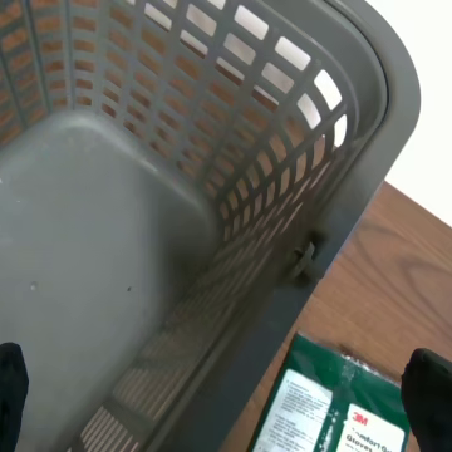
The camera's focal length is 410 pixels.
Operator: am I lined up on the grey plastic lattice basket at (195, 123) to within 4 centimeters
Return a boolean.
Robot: true
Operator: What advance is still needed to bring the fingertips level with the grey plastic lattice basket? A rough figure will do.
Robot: Approx. 32 centimeters.
